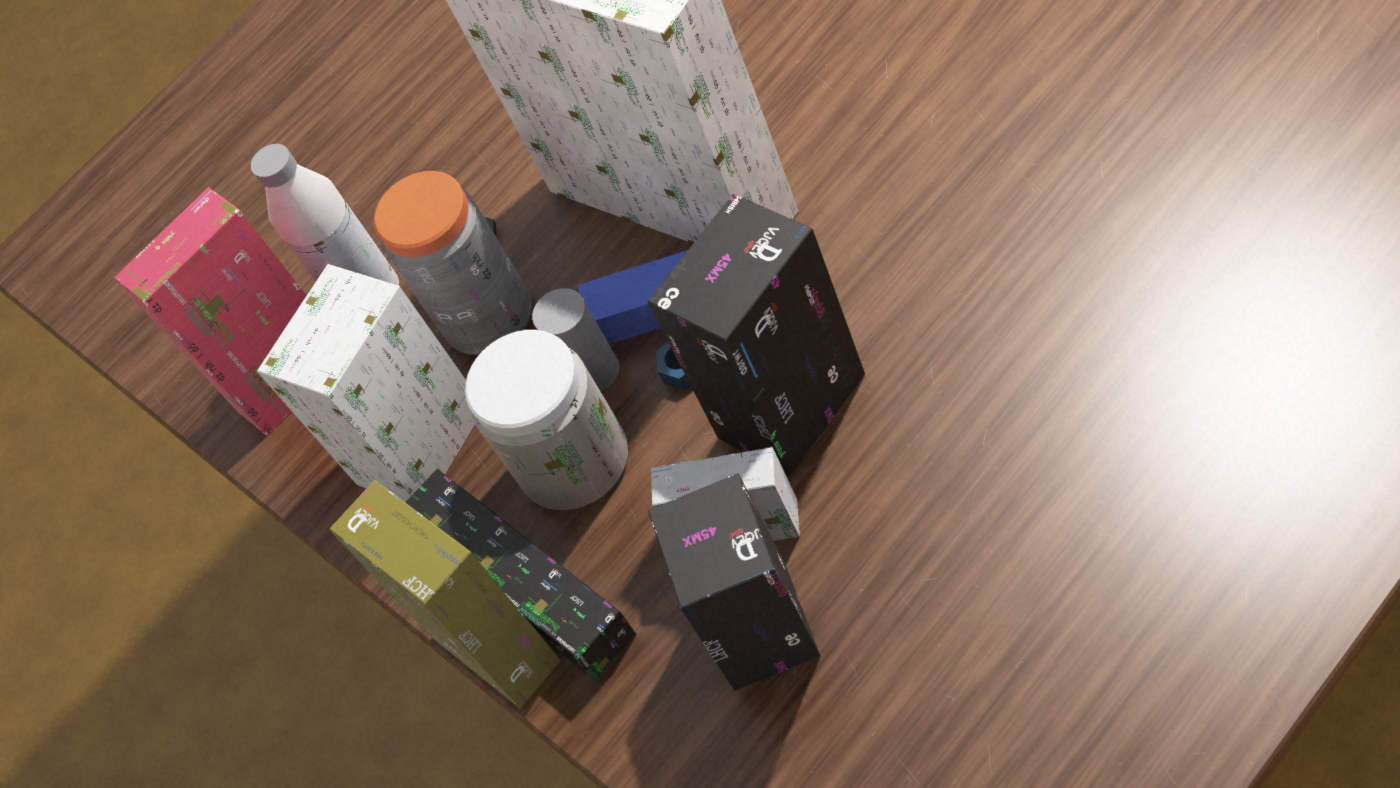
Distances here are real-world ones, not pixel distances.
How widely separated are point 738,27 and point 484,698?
1.052m

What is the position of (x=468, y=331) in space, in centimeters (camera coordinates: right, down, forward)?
(-17.2, -4.7, 135.2)

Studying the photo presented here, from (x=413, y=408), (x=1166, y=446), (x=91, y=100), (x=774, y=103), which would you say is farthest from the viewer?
(x=91, y=100)

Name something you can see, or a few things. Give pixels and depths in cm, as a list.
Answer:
- jar (546, 419): 119.7 cm

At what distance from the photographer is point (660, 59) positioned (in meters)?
1.175

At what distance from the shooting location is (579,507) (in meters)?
1.283

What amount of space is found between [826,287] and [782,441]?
0.113 metres

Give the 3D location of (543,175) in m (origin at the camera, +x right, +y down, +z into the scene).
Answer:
(-0.123, -0.172, 1.433)

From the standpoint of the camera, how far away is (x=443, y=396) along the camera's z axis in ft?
4.287

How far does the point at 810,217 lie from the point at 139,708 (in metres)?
1.399

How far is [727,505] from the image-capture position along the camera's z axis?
110.5 centimetres

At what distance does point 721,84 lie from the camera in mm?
1223

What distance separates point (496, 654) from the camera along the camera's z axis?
1.166 metres

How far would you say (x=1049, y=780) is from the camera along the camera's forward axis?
1.098m

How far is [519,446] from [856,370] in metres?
0.243

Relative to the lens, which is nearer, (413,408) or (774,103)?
(413,408)

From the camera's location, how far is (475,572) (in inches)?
43.57

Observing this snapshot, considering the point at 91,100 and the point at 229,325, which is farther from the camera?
the point at 91,100
